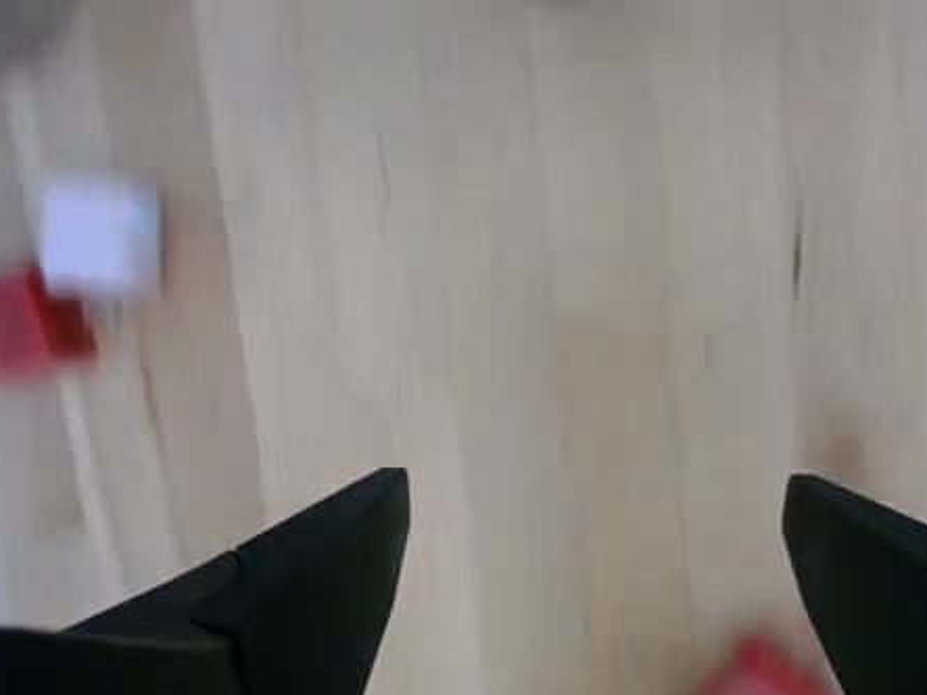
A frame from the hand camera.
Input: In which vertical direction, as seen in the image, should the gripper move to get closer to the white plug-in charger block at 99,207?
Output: up
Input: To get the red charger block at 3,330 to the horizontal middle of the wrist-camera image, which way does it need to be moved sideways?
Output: right
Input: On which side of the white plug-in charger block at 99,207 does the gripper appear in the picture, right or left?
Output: right
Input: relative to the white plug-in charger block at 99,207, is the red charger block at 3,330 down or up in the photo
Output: down
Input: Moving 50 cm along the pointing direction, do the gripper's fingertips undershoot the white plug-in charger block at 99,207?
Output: nope
